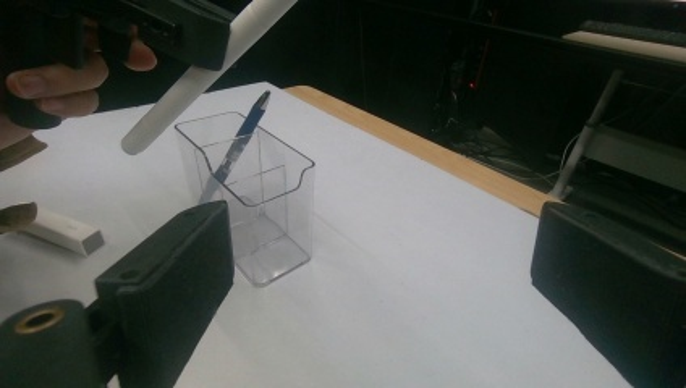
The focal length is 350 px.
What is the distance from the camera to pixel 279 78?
1312mm

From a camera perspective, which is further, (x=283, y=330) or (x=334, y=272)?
(x=334, y=272)

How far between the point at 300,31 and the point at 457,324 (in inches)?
50.24

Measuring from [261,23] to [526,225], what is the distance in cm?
35.6

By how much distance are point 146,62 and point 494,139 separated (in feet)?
7.654

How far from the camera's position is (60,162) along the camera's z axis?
1.407 feet

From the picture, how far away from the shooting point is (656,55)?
34.63 inches

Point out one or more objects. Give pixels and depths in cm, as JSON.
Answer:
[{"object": "blue pen", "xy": [238, 146], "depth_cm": 31.1}]

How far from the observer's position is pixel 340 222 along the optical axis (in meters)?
0.373

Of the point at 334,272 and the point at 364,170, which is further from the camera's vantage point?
the point at 364,170

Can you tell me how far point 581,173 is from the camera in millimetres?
1948

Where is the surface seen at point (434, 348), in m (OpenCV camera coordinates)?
(0.067, 0.114, 0.259)

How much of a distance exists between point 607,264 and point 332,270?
264mm

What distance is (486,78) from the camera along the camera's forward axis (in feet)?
6.975

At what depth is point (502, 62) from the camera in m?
2.011

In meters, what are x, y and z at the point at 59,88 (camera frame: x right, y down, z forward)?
(-0.149, -0.055, 0.183)

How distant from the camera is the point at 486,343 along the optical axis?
26.5cm

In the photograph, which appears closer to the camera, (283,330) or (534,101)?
(283,330)
